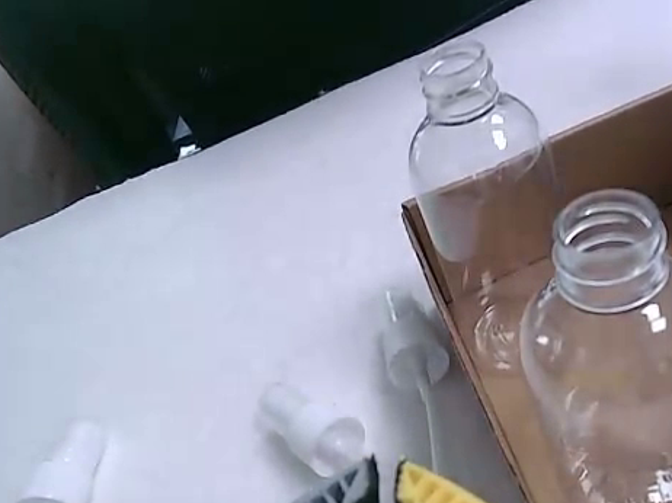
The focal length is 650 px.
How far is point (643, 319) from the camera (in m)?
0.123
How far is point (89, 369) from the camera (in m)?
0.307
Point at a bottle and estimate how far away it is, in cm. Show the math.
Pixel: (482, 179)
Opposite edges: (426, 225), (553, 181)
Span in the image = √((553 − 426)² + (225 − 181)²) = 134 px
Real span ≈ 4.2 cm
Distance = focal length × real span ÷ span in the image = 650 × 4.2 ÷ 134 = 20.4 cm
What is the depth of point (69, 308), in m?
0.343
